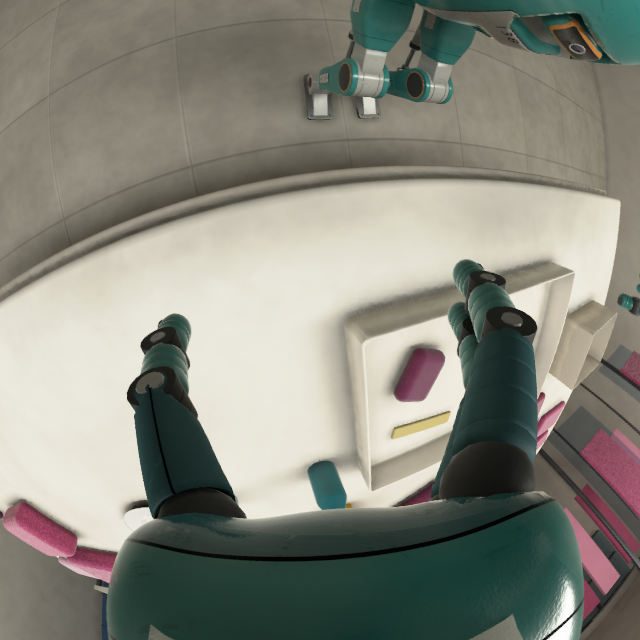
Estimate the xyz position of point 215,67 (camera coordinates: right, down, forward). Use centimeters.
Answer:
(-38.6, -93.2, 65.3)

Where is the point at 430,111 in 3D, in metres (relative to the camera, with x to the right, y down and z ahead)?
(0.497, -0.938, 0.913)

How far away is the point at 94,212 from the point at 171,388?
1158mm

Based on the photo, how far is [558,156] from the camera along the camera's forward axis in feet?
3.813

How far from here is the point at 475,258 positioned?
0.342 metres

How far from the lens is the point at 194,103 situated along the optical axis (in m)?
0.702

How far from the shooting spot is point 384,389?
39.2 cm

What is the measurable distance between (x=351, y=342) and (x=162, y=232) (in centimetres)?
23.6

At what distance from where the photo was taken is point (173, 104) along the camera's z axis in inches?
26.72

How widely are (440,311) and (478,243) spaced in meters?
0.134

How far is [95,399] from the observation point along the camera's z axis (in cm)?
27.9

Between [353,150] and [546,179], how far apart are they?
74.6 centimetres

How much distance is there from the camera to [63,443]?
0.289 meters

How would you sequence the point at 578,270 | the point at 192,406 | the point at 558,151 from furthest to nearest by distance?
1. the point at 558,151
2. the point at 578,270
3. the point at 192,406

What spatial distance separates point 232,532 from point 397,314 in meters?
0.299

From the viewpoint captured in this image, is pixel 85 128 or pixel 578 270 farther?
pixel 85 128

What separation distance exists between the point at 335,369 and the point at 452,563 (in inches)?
13.30

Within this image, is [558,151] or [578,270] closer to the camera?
[578,270]

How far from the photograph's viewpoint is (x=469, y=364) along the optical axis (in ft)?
0.304

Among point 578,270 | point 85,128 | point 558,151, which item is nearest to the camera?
point 578,270

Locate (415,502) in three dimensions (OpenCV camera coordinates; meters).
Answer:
(0.259, 0.494, 0.597)

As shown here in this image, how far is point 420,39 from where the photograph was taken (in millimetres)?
394
